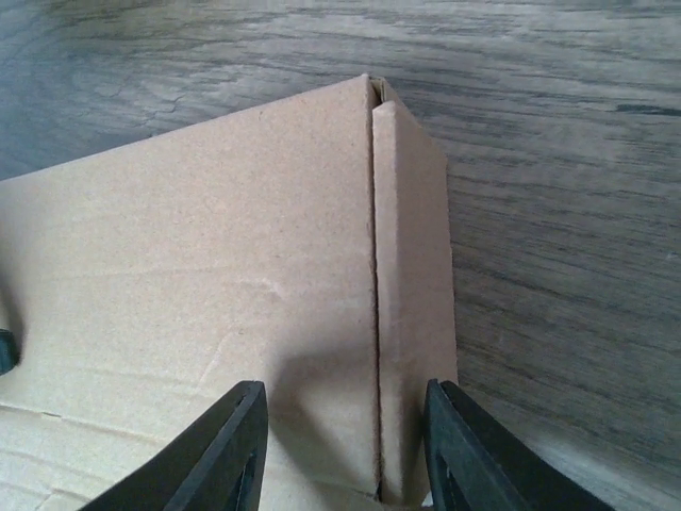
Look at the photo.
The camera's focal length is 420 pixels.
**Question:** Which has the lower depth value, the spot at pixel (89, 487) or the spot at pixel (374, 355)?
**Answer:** The spot at pixel (374, 355)

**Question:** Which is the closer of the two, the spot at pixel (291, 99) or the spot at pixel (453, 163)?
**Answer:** The spot at pixel (291, 99)

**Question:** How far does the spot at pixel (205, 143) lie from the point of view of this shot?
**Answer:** 11.3 centimetres

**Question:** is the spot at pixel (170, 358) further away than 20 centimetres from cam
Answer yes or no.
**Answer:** No

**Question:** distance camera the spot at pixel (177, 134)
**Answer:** 12.0 centimetres

